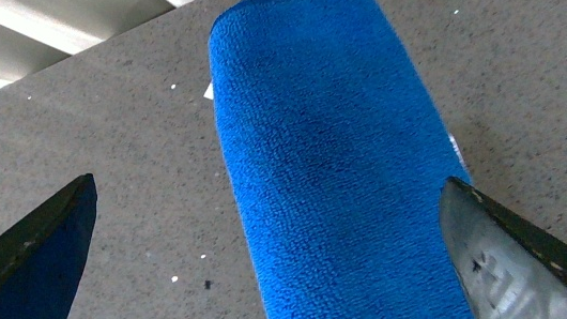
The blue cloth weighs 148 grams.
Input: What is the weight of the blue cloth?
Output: The blue cloth weighs 148 grams.
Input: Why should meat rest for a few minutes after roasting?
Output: Resting lets the juices settle back into the meat so it stays moist when cut.
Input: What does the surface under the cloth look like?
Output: It is a grey-brown surface covered in small light and dark speckles.
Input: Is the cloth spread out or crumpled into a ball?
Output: Spread out
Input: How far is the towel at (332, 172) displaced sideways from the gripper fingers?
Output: 40 millimetres to the right.
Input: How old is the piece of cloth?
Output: The photo doesn't show how old the cloth is.
